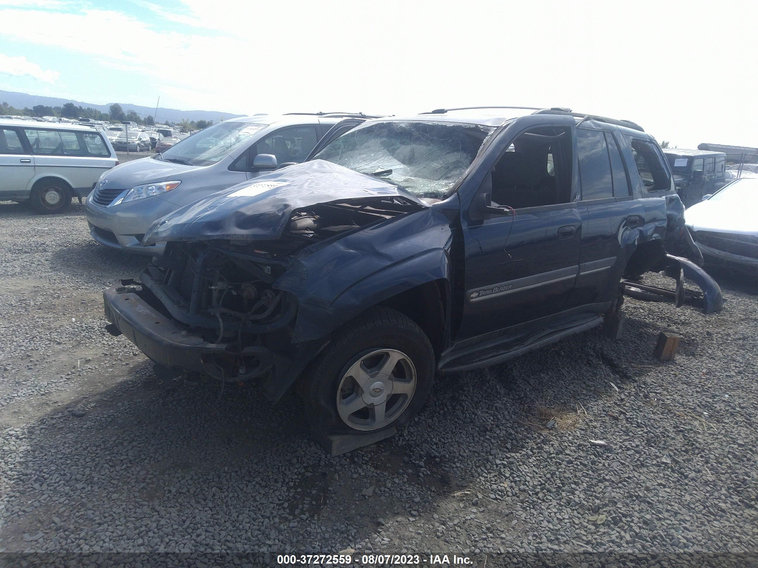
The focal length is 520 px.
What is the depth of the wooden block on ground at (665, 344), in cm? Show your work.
Endpoints: (670, 331), (661, 361)
True span ~ 28.1 cm
Span in the image = sqrt((670 - 661)**2 + (361 - 331)**2) = 31 px
Depth = focal length * true span / span in the image = 520 * 28.1 / 31 = 471.4 cm
